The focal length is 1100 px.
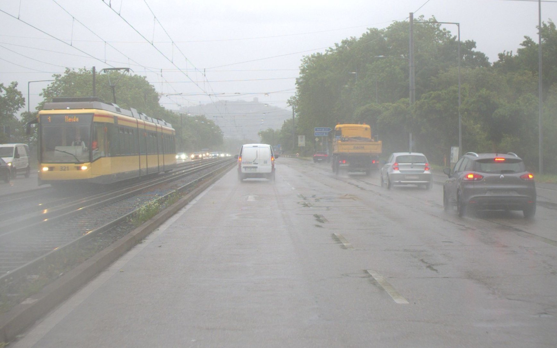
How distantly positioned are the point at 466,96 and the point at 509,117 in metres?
12.7

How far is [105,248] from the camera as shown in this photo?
53.4 ft

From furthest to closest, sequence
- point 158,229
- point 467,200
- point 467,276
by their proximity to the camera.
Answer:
point 467,200 > point 158,229 > point 467,276

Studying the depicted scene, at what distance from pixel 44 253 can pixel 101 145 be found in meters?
25.0

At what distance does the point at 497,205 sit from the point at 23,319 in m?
16.0

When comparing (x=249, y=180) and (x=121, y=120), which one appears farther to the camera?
(x=249, y=180)

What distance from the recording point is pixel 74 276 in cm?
1244

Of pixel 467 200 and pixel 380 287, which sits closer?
pixel 380 287

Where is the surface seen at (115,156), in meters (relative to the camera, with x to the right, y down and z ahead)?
(-6.08, -0.66, 41.16)

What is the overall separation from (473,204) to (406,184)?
658 inches

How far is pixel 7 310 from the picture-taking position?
1084cm

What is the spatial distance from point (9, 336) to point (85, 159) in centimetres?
3223

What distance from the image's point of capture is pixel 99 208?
28.6 meters

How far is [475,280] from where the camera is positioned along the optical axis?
12845 mm

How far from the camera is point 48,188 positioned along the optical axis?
138 ft

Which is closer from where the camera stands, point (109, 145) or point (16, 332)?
point (16, 332)

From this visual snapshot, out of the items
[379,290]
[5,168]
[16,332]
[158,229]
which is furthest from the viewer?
[5,168]

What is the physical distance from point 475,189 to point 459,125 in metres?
43.6

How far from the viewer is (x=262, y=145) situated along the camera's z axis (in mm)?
50153

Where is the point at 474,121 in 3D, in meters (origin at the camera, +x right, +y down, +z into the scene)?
(11.89, -3.14, 66.77)

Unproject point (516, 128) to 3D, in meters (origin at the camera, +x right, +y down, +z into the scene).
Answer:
(11.81, -2.26, 54.68)

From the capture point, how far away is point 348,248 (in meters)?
16.7

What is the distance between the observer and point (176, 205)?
26711mm
